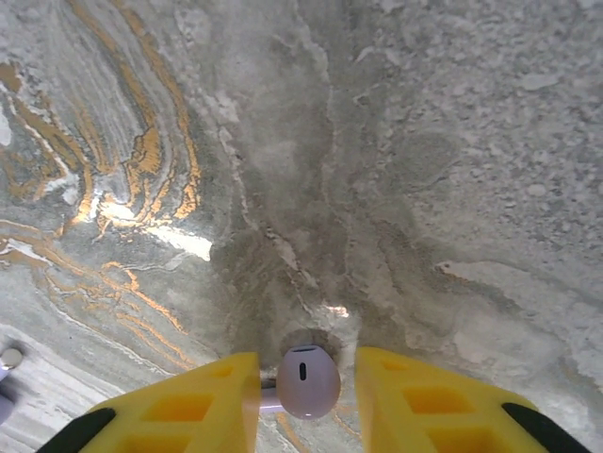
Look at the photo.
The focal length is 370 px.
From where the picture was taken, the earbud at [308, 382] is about 9 cm away.
